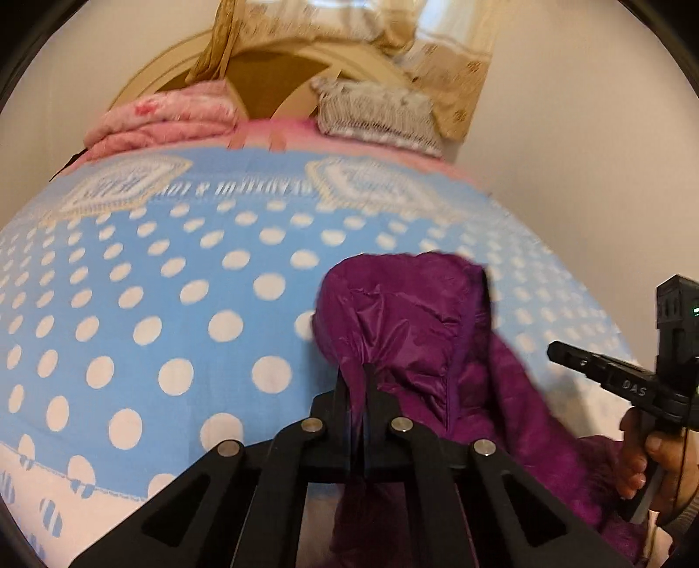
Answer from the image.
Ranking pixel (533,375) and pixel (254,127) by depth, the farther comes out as pixel (254,127).
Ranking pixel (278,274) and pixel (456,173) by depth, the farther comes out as pixel (456,173).
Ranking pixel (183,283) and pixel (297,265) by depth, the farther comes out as pixel (297,265).
